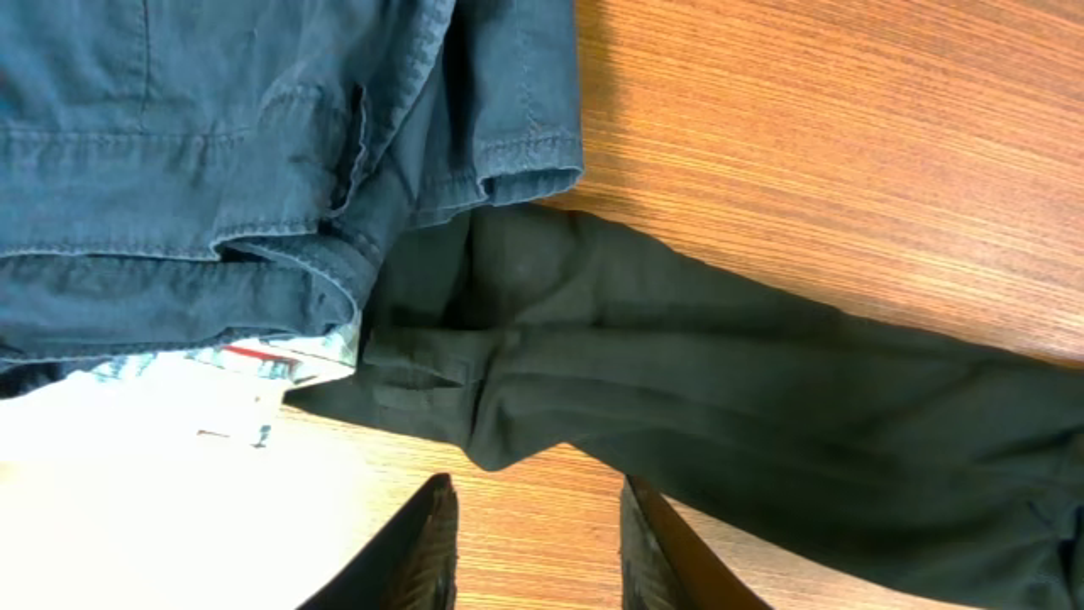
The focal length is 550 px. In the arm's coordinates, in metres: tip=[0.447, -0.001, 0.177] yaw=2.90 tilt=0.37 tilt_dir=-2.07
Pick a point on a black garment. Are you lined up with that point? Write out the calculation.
Black garment: pixel (871, 439)
Where the gripper would land: (507, 345)
Offset right in the image ≈ 0.203 m
Offset up in the image ≈ -0.060 m
Image right, in the arm's axes = (cos(yaw), sin(yaw)) = (cos(2.90), sin(2.90)) = (-0.971, 0.239)
Image up, in the arm's axes = (-sin(yaw), cos(yaw)) = (-0.239, -0.971)
Move = offset right × image right + offset up × image up = 0.203 × (-0.971, 0.239) + (-0.060) × (-0.239, -0.971) = (-0.183, 0.107) m
New position = tip + move = (0.447, -0.001) + (-0.183, 0.107) = (0.264, 0.106) m
Length of the move = √((-0.183)² + 0.107²) = 0.212 m
Lined up (within 0.02 m)? 0.212 ≥ 0.02, so no
